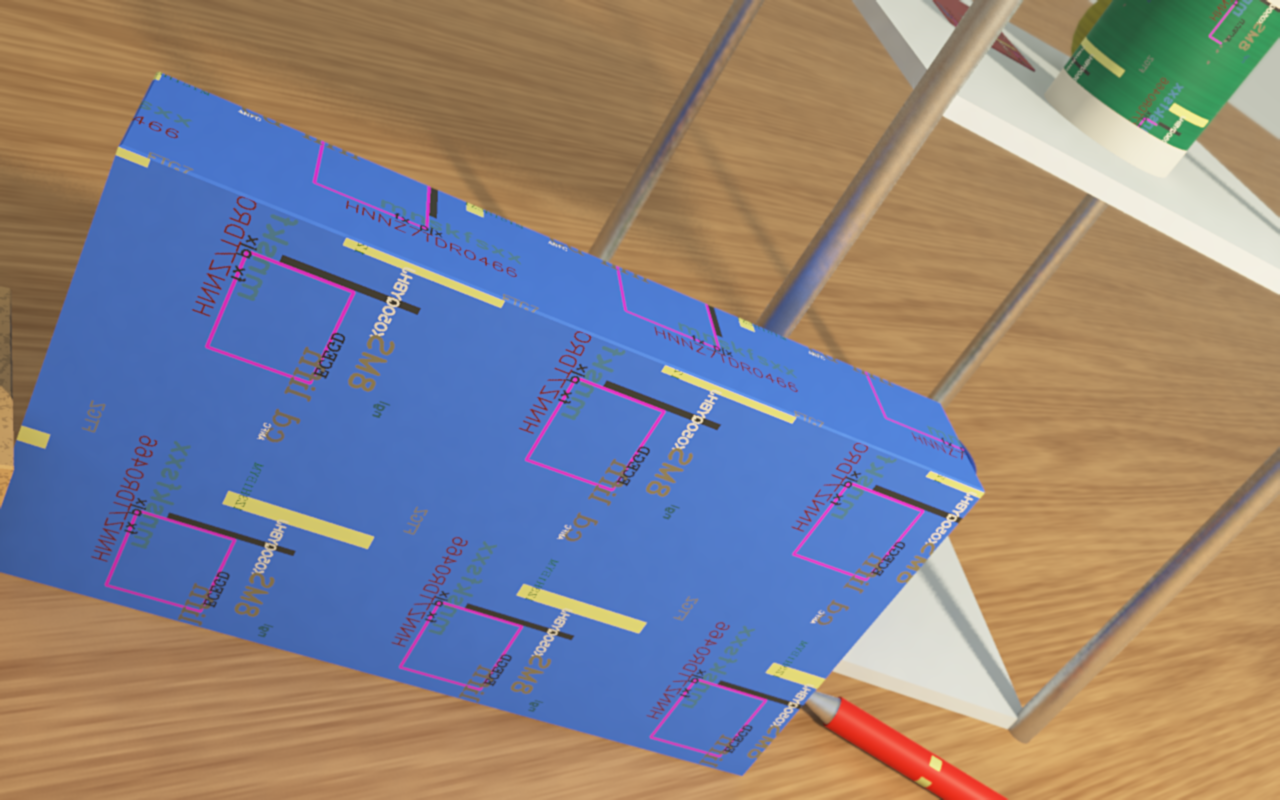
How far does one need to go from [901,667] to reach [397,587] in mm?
323

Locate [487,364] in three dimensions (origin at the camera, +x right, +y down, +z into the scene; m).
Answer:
(-0.052, -0.012, 0.443)

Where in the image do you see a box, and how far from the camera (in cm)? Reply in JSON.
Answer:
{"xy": [457, 449], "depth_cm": 46.3}

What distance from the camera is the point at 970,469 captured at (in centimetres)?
51.1

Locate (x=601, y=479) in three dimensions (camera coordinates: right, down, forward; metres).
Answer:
(-0.014, 0.029, 0.478)

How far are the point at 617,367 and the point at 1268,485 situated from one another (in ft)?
1.205

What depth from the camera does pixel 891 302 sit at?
118.5 centimetres

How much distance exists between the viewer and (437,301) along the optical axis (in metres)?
0.426

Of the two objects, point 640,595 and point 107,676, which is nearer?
point 107,676

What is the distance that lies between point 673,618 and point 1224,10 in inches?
13.64

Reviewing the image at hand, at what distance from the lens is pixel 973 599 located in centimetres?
80.7

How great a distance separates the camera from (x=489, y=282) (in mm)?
432

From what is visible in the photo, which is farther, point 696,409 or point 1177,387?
point 1177,387

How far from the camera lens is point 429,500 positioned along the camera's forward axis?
0.475m

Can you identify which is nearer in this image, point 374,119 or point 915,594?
point 915,594

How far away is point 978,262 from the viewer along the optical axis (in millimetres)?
1429

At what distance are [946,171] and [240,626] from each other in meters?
1.360

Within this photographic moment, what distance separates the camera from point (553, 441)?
465 millimetres
